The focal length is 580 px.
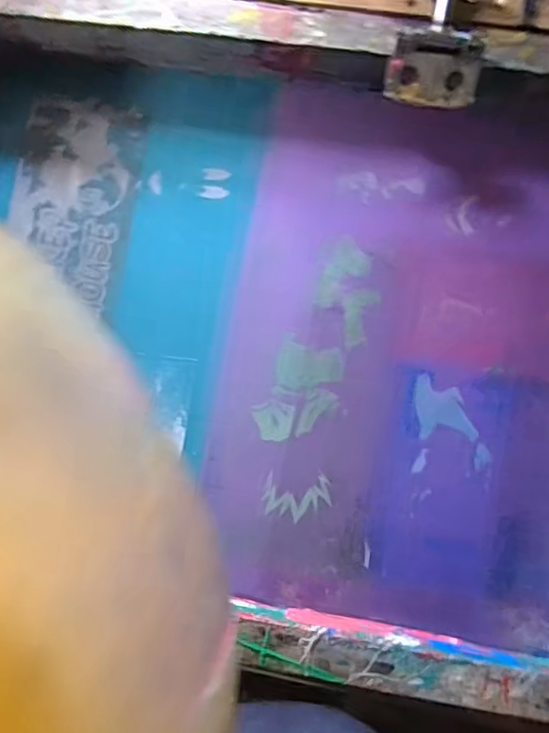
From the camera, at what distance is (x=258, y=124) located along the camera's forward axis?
0.463m

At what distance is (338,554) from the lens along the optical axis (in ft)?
1.360

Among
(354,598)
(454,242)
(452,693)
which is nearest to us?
(452,693)

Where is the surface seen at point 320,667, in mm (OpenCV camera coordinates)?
(30, 198, 364)

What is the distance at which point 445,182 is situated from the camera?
455 millimetres

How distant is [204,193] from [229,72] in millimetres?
86

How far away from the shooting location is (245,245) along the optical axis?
0.457 metres

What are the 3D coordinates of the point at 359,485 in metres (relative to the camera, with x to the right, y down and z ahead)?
(0.063, 0.088, 0.424)

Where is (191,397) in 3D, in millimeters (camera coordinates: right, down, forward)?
(-64, 24, 435)

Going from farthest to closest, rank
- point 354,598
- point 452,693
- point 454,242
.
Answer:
point 454,242 > point 354,598 > point 452,693

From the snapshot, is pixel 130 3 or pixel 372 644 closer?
pixel 372 644

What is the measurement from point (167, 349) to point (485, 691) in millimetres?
322

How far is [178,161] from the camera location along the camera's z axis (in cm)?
46.8

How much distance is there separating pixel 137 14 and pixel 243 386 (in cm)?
28.0

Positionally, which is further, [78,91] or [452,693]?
[78,91]

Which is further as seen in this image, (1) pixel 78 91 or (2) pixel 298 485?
(1) pixel 78 91

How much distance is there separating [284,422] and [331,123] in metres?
0.225

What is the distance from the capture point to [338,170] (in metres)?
0.457

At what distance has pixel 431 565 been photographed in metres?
0.411

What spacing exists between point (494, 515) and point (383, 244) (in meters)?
0.217

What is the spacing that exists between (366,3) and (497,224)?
0.182 meters

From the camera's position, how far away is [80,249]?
455mm

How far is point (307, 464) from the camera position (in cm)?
42.5
